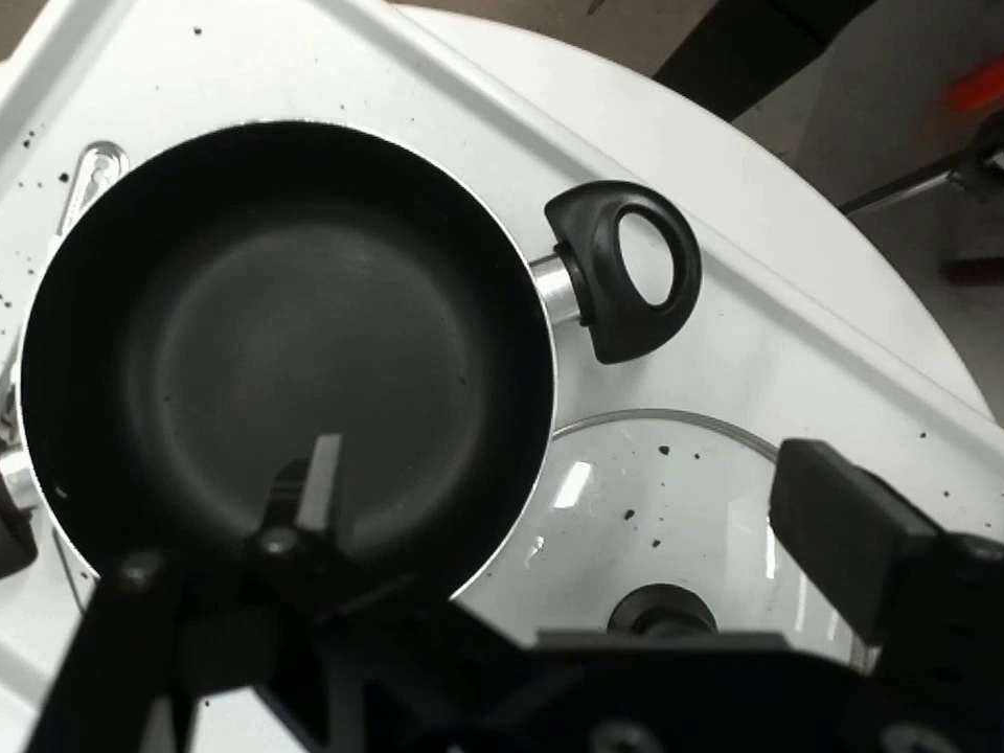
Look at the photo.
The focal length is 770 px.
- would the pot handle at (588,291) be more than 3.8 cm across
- yes
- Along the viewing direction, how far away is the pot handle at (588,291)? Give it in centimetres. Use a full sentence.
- The camera sees the pot handle at (588,291) at a depth of 35.9 cm.
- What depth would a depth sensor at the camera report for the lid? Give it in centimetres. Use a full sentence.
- In camera coordinates, the lid has a depth of 45.8 cm.
